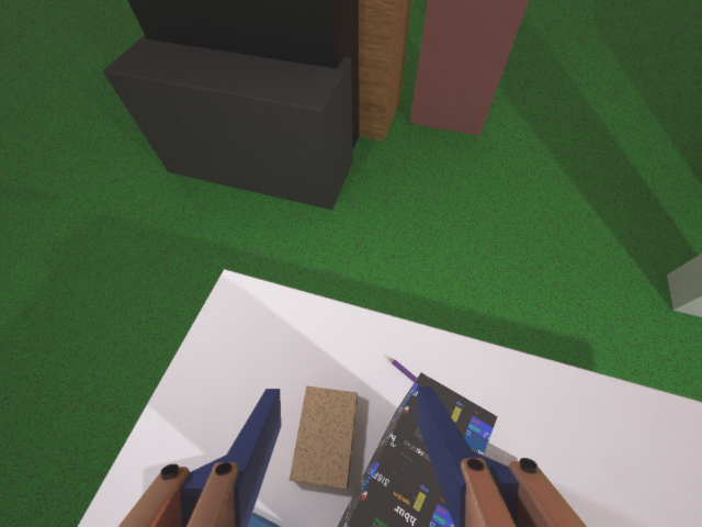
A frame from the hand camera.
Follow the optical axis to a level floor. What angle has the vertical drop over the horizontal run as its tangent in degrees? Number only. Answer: 59
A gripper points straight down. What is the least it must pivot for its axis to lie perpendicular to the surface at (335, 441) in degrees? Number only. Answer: 0
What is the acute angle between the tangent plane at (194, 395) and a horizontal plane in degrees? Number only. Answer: 0
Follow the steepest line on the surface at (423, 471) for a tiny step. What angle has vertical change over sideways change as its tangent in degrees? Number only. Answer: 0
